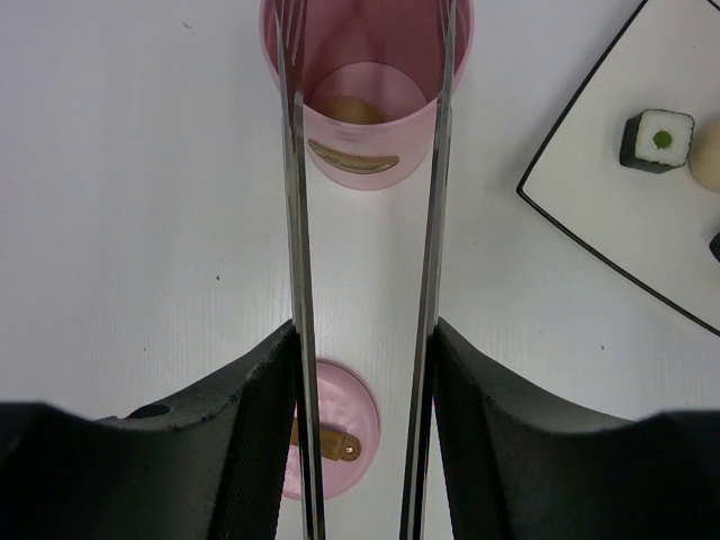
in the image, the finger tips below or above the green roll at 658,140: below
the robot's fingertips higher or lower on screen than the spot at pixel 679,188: lower
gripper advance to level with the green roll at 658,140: 206mm
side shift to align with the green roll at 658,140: right: 224mm
